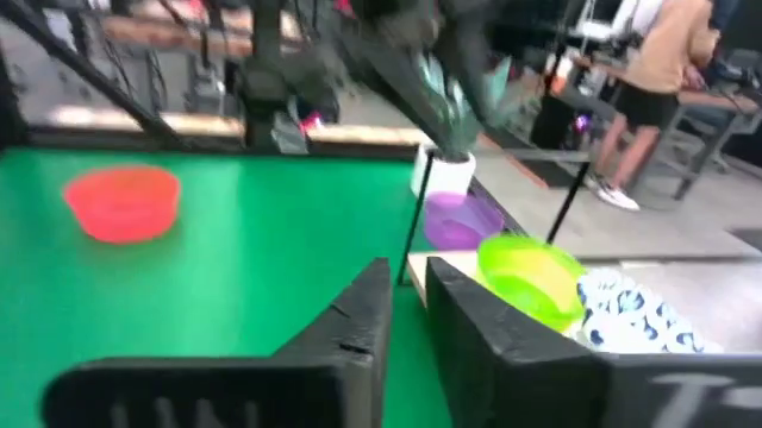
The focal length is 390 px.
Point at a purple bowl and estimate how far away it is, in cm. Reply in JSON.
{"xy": [464, 219], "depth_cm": 58.5}
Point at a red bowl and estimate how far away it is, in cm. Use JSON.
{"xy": [123, 197], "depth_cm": 48.1}
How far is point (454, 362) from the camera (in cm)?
8.2
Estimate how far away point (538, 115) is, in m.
2.788
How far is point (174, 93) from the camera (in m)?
2.001
